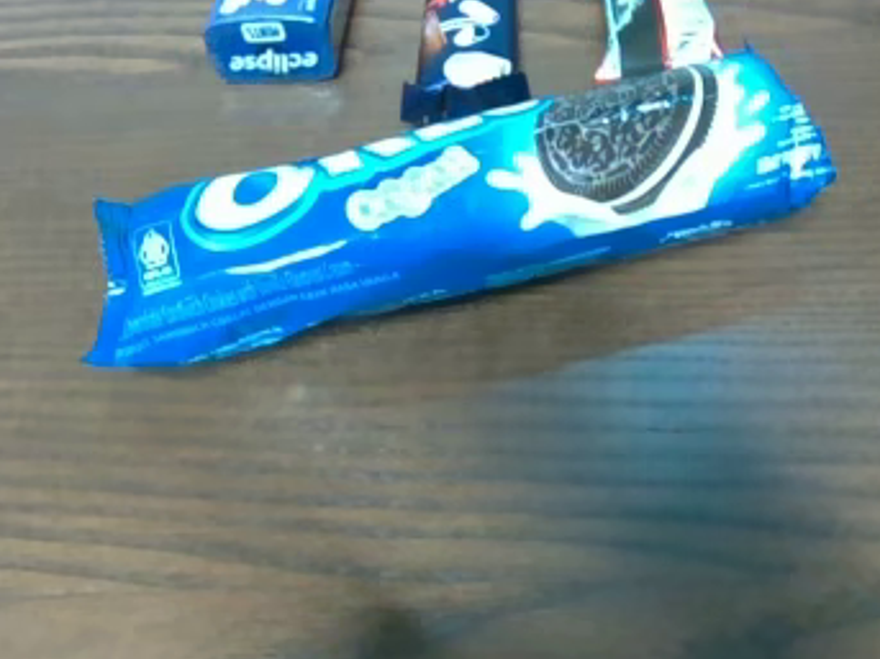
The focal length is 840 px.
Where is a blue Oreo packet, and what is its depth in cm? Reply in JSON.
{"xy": [516, 193], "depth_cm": 19.2}
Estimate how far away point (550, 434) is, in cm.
20.4
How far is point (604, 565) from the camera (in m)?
0.188
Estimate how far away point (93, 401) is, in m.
0.218
